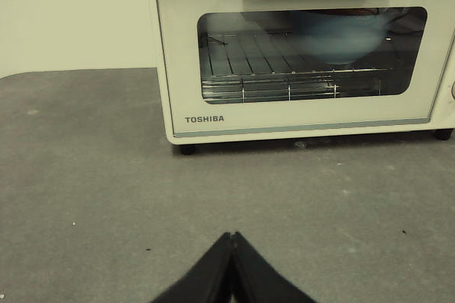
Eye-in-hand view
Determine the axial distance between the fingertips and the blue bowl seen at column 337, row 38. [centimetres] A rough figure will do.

Approximately 25 cm

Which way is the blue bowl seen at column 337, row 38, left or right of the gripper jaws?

Right

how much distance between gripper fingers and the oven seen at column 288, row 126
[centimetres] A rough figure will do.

Approximately 28 cm

